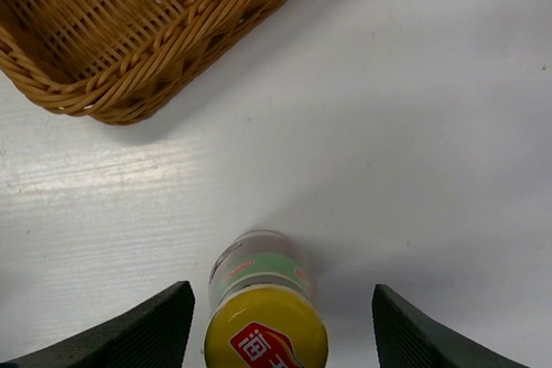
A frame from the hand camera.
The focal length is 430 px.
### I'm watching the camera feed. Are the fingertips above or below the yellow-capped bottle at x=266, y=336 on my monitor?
above

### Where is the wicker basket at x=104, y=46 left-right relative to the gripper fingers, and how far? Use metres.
left: 0.121 metres

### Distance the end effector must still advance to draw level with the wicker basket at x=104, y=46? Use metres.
approximately 0.189 metres

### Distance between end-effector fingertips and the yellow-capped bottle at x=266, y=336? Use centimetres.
approximately 3.6 centimetres

